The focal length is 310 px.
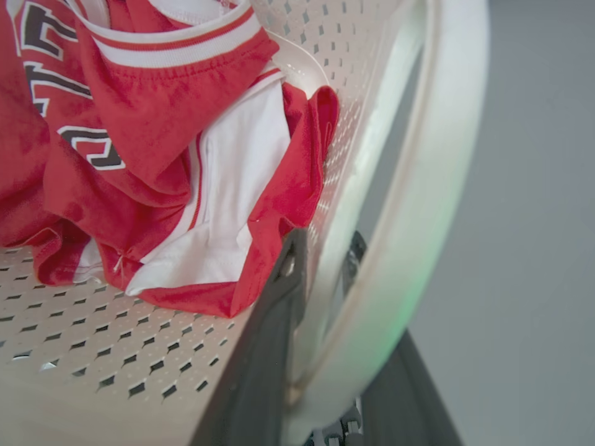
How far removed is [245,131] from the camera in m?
0.189

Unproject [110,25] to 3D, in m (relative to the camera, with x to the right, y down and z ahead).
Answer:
(-0.111, -0.118, 0.181)

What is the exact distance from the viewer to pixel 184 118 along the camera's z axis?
17.0cm

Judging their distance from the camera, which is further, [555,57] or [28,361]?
[555,57]

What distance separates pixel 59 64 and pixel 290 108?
127 mm

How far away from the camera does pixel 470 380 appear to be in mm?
294

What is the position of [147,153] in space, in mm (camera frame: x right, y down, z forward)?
(-80, -37, 167)

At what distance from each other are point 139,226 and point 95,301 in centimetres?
5.1

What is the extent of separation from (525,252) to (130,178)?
1.133 feet

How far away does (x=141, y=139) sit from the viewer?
6.49 inches

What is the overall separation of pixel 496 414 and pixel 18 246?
1.425 ft

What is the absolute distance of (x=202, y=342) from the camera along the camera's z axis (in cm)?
18.0

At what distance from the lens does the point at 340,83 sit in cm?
18.3

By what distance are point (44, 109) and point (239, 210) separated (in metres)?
0.114

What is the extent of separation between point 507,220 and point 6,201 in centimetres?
39.3

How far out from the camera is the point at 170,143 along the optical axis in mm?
169

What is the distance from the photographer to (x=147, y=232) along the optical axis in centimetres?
19.2

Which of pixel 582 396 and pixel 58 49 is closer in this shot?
pixel 58 49

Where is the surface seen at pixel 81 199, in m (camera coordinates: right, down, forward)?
(-0.117, -0.013, 0.170)

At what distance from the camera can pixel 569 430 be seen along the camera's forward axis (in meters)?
0.293

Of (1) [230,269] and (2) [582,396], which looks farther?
(2) [582,396]
